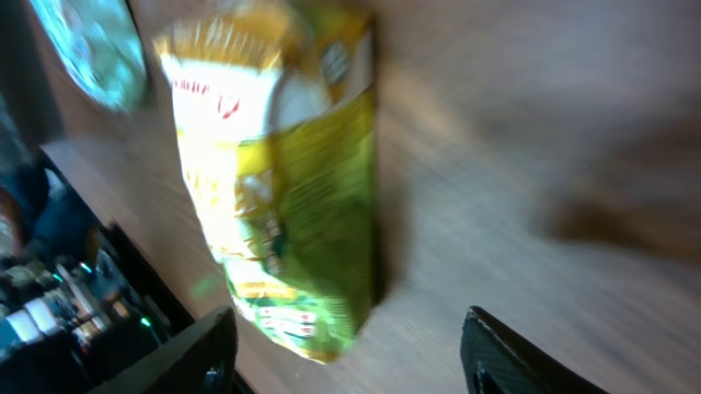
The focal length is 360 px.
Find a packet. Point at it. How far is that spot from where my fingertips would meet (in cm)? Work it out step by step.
Where the fingertips would meet: at (346, 325), depth ≈ 9.5 cm
Packet: at (266, 64), depth ≈ 8.7 cm
Forward = object depth - fingertip depth = 8.7 - 9.5 = -0.8 cm
Right of the fingertips ≈ -1.9 cm
Down from the fingertips ≈ -6.7 cm
Total distance = √(forward² + right² + down²) = √((-0.8)² + (-1.9)² + (-6.7)²) = 7.0 cm
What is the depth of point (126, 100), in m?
0.212
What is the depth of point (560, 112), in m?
0.088
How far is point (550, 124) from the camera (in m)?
0.090
